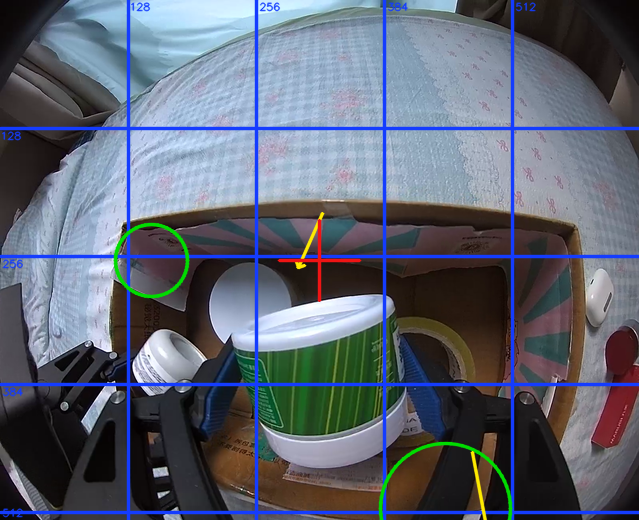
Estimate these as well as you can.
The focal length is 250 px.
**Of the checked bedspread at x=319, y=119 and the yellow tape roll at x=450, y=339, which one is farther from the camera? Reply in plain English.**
The checked bedspread is further.

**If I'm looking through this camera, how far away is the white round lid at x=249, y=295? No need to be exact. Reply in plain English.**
It's roughly 172 millimetres from the lens.

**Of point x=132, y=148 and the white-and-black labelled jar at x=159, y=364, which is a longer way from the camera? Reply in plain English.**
Point x=132, y=148, by depth.

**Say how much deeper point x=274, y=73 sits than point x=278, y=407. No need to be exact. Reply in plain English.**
About 187 millimetres.

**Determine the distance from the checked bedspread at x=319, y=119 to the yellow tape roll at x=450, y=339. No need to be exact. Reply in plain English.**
That's roughly 244 millimetres.

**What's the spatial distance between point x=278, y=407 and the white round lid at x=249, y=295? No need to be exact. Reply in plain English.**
The distance is about 108 millimetres.

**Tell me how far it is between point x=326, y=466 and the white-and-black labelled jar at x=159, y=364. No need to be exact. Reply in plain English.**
They're about 113 millimetres apart.

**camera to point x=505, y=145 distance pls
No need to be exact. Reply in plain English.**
174 millimetres.

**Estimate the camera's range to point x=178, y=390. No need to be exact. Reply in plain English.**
It's roughly 69 millimetres from the lens.

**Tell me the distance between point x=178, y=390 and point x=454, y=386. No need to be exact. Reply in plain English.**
About 100 millimetres.

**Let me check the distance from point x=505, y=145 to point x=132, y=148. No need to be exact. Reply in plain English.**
My estimate is 607 millimetres.

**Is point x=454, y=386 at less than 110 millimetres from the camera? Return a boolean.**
true

